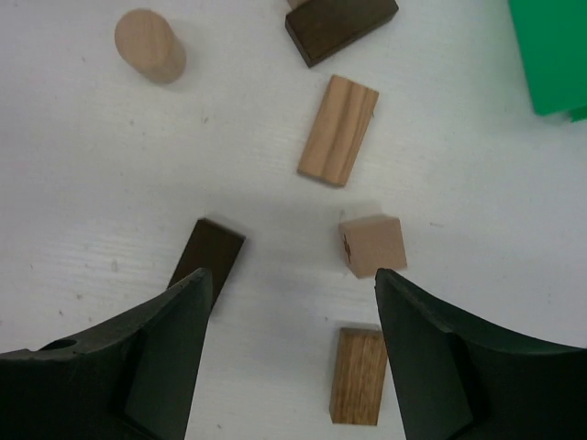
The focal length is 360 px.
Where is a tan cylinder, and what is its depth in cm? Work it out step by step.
Pixel: (148, 43)
Edges: (132, 65), (170, 27)
Span in pixels = √((170 - 132)² + (65 - 27)²) = 54 px
Physical span ≈ 2.7 cm
Depth = focal length · physical span / span in pixels = 360 · 2.7 / 54 = 18.0 cm
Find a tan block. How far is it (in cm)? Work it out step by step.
Pixel: (361, 357)
Edges: (335, 374), (383, 380)
Span in pixels = √((383 - 335)² + (380 - 374)²) = 48 px
Physical span ≈ 3.1 cm
Depth = focal length · physical span / span in pixels = 360 · 3.1 / 48 = 23.2 cm
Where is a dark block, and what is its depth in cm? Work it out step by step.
Pixel: (213, 247)
Edges: (183, 250), (229, 271)
Span in pixels = √((229 - 183)² + (271 - 250)²) = 51 px
Physical span ≈ 2.9 cm
Depth = focal length · physical span / span in pixels = 360 · 2.9 / 51 = 20.5 cm
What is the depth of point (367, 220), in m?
0.214
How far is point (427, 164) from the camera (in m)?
0.228
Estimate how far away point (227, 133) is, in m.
0.216
